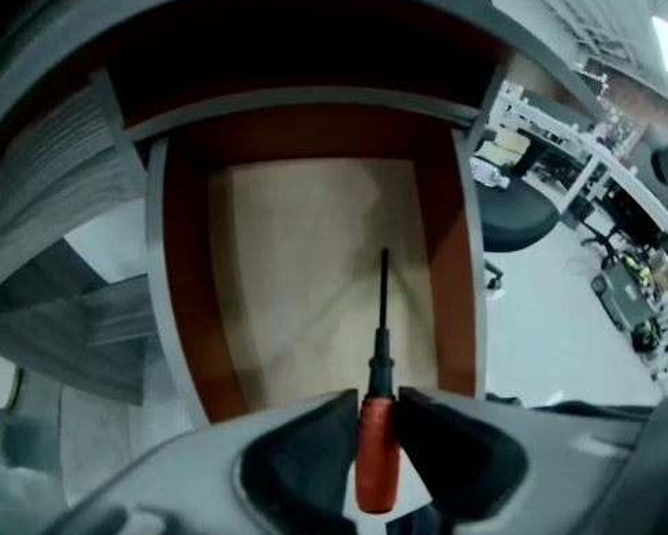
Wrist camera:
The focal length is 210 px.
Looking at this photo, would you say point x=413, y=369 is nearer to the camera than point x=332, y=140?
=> no
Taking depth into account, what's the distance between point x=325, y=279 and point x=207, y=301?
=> approx. 8.7 cm
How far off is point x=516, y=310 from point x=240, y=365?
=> approx. 106.9 cm
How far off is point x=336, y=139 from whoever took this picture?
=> approx. 14.0 cm
